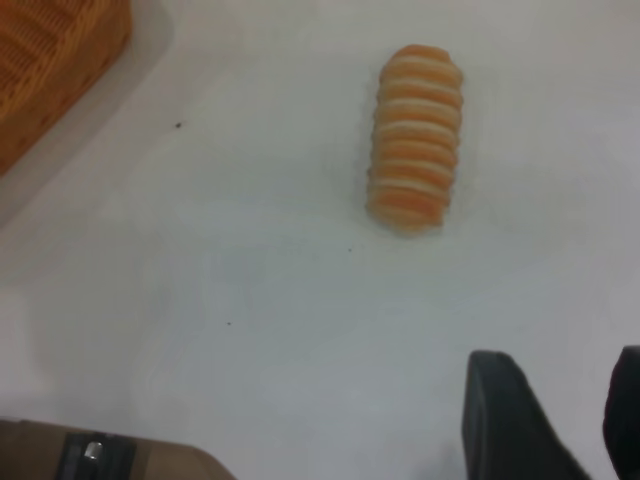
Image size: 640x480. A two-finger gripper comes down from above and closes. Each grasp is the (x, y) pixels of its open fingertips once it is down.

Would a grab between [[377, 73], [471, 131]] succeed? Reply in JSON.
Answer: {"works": true}

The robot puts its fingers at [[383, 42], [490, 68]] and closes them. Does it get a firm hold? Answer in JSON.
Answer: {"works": false, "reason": "slips"}

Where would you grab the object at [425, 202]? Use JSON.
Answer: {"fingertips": [[358, 139], [472, 146]]}

